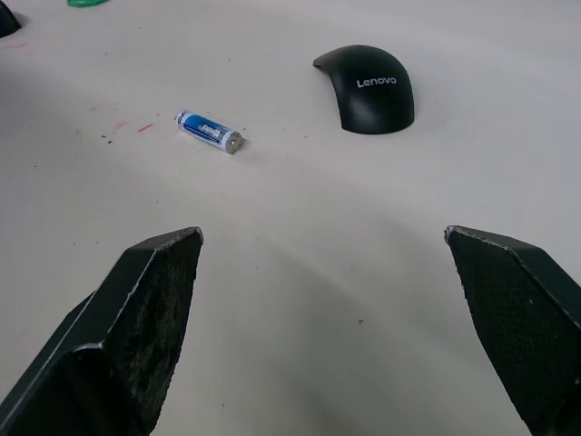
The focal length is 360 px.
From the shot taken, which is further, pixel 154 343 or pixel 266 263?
pixel 266 263

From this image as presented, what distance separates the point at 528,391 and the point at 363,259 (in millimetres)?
92

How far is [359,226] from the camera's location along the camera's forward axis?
6.71 inches

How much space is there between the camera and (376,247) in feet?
0.527

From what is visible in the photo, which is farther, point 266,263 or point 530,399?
point 266,263

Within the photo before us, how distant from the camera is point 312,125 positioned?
23.4cm

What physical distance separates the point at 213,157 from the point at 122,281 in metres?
0.159

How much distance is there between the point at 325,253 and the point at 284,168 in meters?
0.066

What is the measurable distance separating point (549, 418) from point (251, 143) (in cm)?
19.3

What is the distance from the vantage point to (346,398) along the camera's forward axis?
0.116m

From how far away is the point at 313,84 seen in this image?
27.0 cm

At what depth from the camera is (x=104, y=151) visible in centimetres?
22.5

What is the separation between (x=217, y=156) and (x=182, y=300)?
5.65 inches

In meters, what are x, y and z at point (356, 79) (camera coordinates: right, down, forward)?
(0.043, -0.086, 0.224)

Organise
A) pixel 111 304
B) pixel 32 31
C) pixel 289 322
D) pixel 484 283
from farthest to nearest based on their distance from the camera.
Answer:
pixel 32 31
pixel 289 322
pixel 484 283
pixel 111 304

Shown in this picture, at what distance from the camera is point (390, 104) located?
8.59 inches

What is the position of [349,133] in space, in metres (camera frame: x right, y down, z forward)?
(0.038, -0.052, 0.226)

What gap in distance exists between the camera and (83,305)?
0.062 meters

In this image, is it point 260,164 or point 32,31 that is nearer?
point 260,164

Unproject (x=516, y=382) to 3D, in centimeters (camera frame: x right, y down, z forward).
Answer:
(4.6, 3.4, 7.1)

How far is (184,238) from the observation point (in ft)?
0.294

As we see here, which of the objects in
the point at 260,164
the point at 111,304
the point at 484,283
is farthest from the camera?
the point at 260,164

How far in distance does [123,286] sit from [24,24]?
48.4 centimetres
